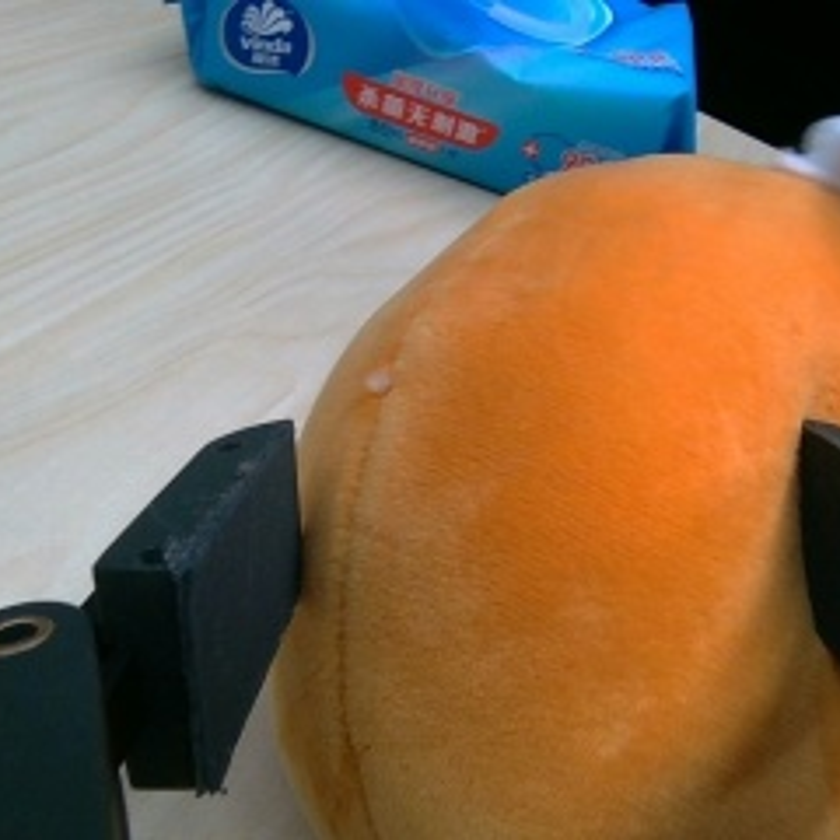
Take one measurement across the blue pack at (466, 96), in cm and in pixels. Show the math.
Real size: about 17.5 cm
Edge pixels: (236, 96), (694, 96)
Apparent size = 694 - 236 = 458 px
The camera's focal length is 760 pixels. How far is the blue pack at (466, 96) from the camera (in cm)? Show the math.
Depth = focal length * real size / apparent size = 760 * 17.5 / 458 = 29.0 cm
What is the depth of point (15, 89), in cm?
26.9
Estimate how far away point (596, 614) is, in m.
0.08
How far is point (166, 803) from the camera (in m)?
0.13
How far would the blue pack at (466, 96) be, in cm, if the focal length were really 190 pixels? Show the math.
Depth = focal length * real size / apparent size = 190 * 17.5 / 458 = 7.3 cm
